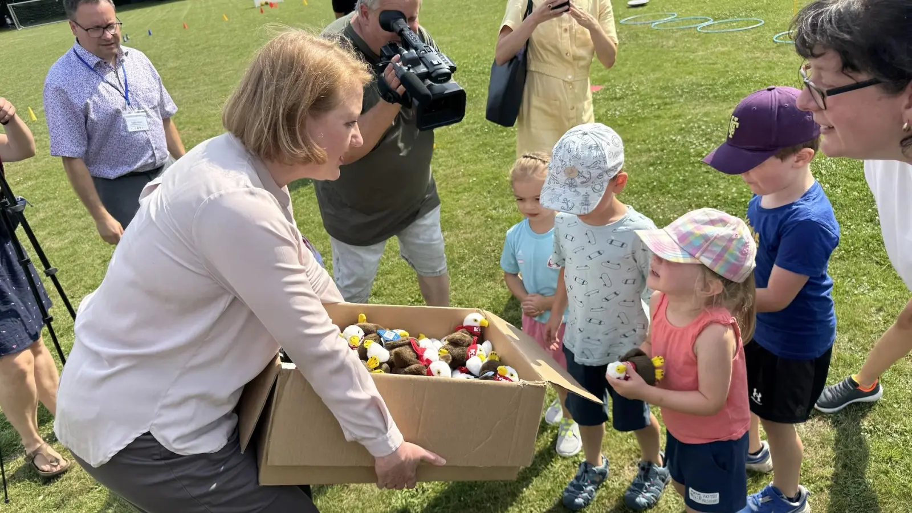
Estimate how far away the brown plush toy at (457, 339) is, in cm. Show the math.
Opposite edges: (444, 337), (474, 340)
Physical size ≈ 11.3 cm
Size in pixels = √((474 - 444)² + (340 - 337)²) = 30 px
Focal length ≈ 650 px
Distance from the camera = focal length × physical size / size in pixels = 650 × 11.3 / 30 = 244.8 cm
